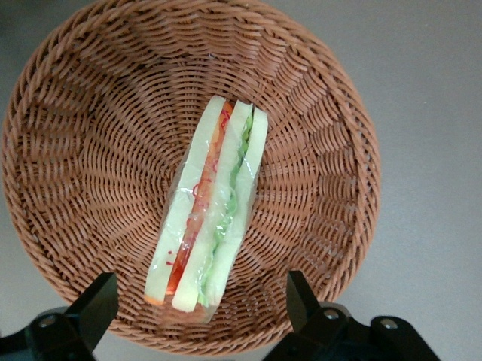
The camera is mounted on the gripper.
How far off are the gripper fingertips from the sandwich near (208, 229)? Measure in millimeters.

28

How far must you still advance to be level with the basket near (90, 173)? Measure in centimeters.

11.4

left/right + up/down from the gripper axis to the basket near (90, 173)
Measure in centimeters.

left: 12.8; up: 4.4

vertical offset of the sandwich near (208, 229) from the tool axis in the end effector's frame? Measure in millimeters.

up: 24

